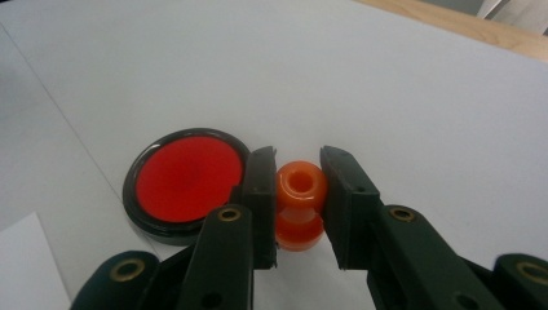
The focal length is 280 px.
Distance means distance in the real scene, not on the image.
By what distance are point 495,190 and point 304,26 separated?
0.696 feet

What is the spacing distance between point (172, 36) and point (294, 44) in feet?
0.389

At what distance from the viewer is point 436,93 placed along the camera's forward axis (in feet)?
0.668

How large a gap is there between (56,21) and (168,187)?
28.7 centimetres

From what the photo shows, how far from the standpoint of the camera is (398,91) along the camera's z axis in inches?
8.14

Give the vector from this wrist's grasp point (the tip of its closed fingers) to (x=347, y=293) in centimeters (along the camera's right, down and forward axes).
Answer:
(2.3, 5.3, 0.7)

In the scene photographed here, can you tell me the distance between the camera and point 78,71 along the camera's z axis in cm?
23.8

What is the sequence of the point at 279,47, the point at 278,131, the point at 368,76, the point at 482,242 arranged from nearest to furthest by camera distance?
the point at 482,242
the point at 278,131
the point at 368,76
the point at 279,47

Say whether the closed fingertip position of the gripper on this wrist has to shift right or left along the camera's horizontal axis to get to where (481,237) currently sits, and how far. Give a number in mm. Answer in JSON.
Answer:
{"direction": "right", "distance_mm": 91}

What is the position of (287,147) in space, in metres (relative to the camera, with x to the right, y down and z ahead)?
(0.009, -0.004, 0.174)

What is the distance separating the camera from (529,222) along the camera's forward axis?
5.40 inches

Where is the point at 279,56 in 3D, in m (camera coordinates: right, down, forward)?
(0.006, -0.085, 0.243)

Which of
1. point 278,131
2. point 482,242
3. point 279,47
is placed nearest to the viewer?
point 482,242

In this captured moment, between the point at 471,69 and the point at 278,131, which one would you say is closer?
the point at 278,131

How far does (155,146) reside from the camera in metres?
0.161

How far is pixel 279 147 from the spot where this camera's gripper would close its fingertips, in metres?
0.064

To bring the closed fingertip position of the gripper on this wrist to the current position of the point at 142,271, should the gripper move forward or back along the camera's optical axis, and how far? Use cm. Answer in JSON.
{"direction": "back", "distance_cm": 5.7}

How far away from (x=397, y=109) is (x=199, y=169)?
0.455ft

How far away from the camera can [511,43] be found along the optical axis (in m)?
0.278

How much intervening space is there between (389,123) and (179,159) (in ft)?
0.441

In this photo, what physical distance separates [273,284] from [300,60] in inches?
7.11

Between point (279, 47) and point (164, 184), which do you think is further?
point (279, 47)

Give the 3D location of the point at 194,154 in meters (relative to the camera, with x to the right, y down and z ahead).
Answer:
(-0.044, 0.000, 0.158)

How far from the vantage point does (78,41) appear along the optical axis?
27.1cm

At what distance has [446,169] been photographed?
159 millimetres

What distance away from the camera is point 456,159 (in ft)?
0.537

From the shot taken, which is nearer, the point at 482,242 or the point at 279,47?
the point at 482,242
